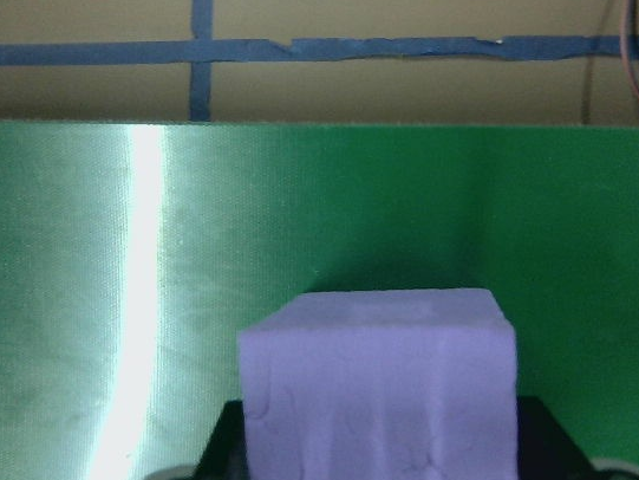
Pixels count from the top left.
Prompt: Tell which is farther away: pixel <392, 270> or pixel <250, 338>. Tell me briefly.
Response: Looks like pixel <392, 270>.

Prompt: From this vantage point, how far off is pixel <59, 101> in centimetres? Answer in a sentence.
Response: Pixel <59, 101> sits about 26.0 cm away.

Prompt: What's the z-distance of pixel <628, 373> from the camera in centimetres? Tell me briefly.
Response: Looks like 16.8 cm.

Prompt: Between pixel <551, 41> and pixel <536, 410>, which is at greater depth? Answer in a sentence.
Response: I'd go with pixel <551, 41>.

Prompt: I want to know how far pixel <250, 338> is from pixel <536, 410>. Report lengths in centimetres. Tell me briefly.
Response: Around 7.5 cm, point to point.

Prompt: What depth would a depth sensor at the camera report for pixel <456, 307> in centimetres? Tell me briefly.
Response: Close to 14.7 cm.

